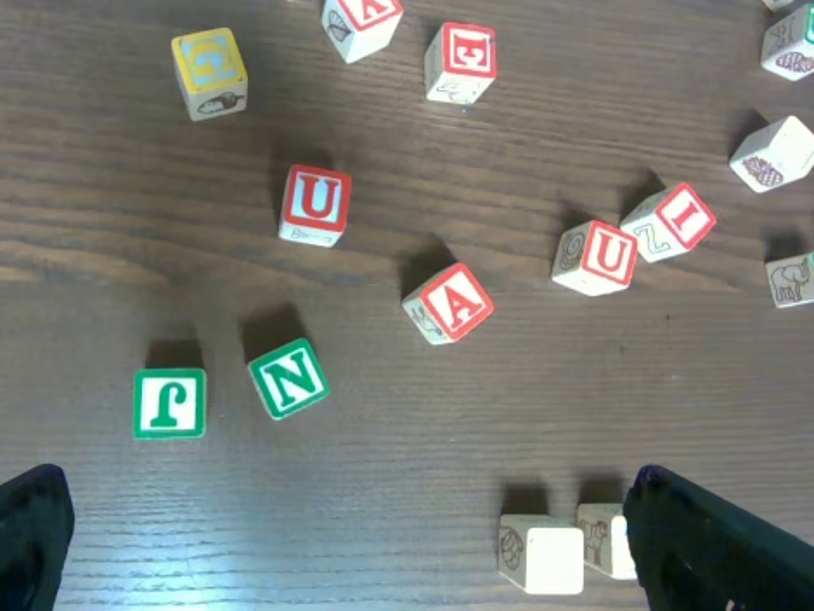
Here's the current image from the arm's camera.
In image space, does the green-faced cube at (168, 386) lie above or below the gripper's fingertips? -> above
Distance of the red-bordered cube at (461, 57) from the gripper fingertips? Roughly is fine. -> 27cm
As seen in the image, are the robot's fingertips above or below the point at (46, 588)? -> above
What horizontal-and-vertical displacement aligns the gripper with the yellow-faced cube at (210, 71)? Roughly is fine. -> left: 6cm; up: 5cm
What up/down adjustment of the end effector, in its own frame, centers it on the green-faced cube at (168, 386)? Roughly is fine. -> down: 7cm
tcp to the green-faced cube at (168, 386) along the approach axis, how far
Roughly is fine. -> 13cm
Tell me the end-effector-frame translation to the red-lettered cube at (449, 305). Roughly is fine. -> right: 5cm; down: 5cm; forward: 18cm
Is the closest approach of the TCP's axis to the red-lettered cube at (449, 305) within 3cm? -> no
